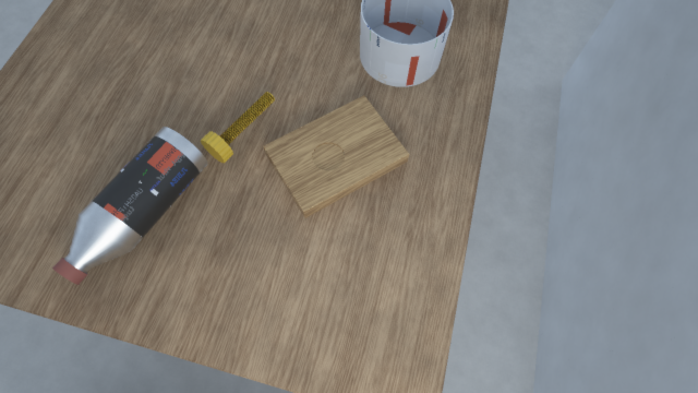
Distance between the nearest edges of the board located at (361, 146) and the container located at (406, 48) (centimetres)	4.3 centimeters
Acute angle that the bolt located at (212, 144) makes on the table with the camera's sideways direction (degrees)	52°
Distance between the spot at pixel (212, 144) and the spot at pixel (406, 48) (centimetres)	25.7 centimeters
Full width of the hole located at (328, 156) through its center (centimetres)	3.9 centimeters
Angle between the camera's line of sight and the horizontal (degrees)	65°
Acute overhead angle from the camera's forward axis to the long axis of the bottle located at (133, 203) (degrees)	32°
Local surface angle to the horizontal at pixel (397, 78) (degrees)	89°
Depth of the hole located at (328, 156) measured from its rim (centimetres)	0.3 centimeters
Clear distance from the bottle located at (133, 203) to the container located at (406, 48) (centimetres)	24.5 centimeters
